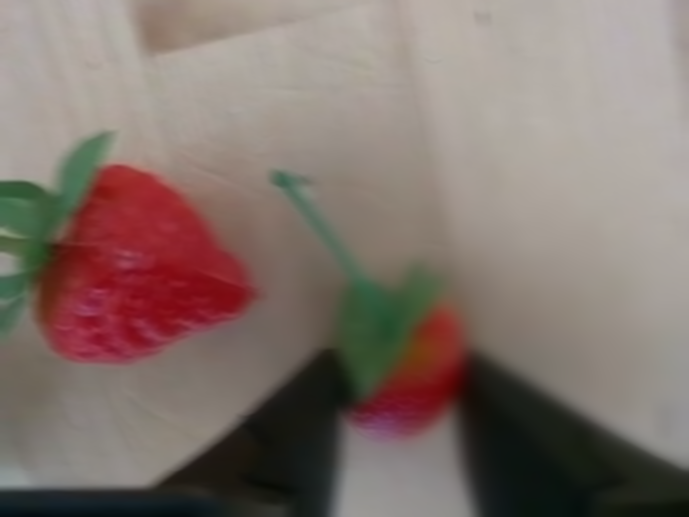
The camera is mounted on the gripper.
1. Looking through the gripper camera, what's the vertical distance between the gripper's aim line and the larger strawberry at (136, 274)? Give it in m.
up 0.028 meters
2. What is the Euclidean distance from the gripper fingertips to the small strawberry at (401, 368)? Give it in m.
0.017 meters
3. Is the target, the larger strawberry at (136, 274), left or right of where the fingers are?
left
